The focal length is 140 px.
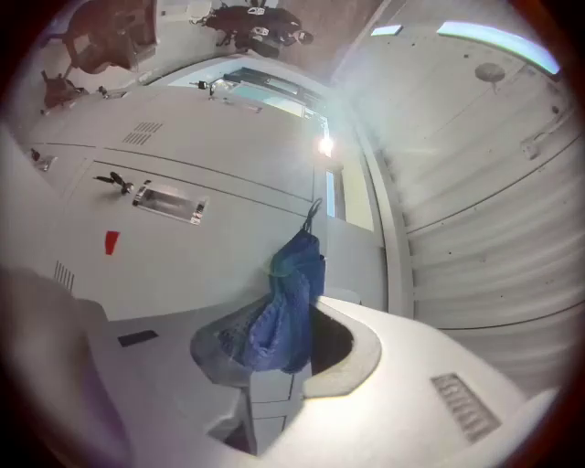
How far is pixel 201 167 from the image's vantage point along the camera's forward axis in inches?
6.61

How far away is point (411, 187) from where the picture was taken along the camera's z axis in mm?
938

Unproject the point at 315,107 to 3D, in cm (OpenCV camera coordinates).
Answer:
(46.5, -233.8, 207.7)

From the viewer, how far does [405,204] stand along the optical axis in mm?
985

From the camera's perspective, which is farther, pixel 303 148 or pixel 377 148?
pixel 377 148

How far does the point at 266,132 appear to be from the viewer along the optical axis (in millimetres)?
241

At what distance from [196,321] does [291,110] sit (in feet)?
8.71

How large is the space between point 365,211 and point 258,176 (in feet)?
3.60

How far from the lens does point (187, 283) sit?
12.0 centimetres

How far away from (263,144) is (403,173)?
4.608ft

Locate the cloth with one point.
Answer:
(292, 297)

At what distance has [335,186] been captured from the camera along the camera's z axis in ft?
4.72

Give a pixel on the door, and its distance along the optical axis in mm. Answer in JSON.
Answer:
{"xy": [210, 274], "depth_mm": 133}

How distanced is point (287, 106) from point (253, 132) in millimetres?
2446

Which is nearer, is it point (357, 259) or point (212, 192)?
point (212, 192)

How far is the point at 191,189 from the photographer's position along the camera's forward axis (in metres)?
0.15

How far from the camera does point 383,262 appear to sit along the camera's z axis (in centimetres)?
87.9

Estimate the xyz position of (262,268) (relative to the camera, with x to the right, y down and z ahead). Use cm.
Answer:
(-3.3, 4.4, 15.7)

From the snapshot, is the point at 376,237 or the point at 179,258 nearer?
the point at 179,258
